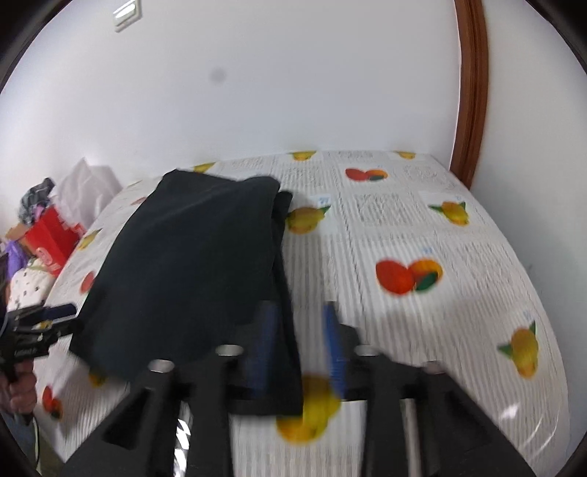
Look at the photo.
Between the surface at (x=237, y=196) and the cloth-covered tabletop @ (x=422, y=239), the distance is 24.6 cm.
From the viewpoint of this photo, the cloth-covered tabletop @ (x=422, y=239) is 27.7 cm away.
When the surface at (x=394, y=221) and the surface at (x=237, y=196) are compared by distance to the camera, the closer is the surface at (x=237, y=196).
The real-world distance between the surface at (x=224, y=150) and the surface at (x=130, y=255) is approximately 37.3 cm.
